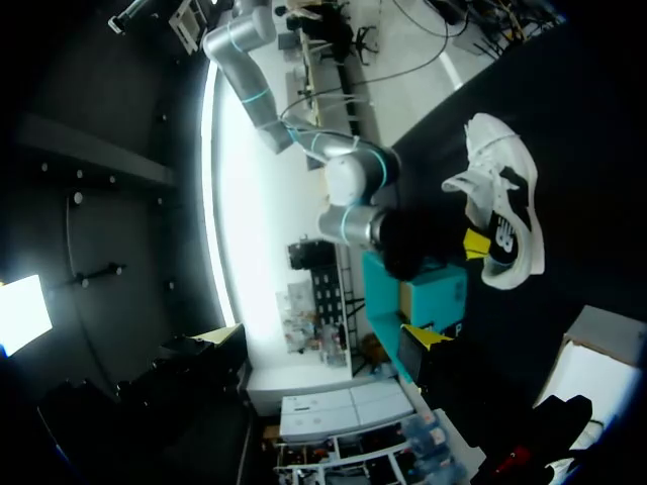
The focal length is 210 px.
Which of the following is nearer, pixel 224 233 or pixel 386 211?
pixel 386 211

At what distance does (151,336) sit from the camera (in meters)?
1.901

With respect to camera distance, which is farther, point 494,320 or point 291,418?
point 291,418

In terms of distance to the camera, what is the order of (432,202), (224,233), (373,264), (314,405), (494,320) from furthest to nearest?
(224,233), (314,405), (373,264), (432,202), (494,320)

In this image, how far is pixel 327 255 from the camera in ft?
9.520

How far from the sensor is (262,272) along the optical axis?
3.264 meters

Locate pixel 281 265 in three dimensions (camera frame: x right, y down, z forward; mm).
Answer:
(-670, 257, 3259)

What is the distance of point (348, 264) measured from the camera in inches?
132.49

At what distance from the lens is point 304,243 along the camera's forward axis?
286.9 cm

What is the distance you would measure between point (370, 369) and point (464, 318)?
3.285 meters

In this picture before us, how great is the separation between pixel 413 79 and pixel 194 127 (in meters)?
3.203

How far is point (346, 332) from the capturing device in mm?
3062

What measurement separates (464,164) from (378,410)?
3150mm

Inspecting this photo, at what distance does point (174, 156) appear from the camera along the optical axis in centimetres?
256.7

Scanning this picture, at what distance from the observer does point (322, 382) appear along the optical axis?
117.81 inches

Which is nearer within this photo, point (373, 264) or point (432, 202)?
point (432, 202)

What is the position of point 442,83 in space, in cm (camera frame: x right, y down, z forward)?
(89.3, -126.0, 106.8)

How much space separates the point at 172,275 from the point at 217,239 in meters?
0.969

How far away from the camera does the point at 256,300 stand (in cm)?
333.1

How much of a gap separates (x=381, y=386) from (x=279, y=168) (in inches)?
149.05

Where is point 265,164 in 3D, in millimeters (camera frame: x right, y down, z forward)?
(-925, -1317, 3052)

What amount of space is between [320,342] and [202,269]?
2.255m

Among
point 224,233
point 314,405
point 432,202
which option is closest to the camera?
point 432,202
